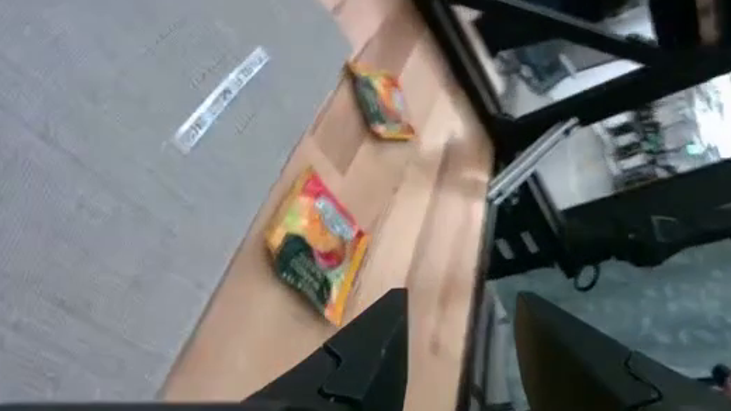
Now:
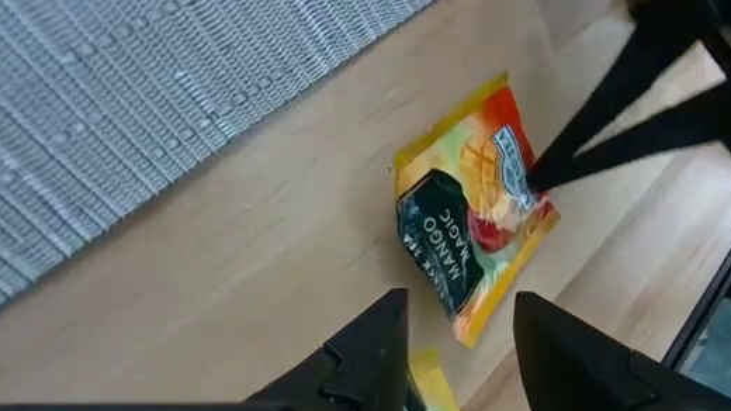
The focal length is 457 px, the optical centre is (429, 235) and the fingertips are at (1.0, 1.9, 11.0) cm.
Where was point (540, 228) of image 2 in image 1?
[359, 248]
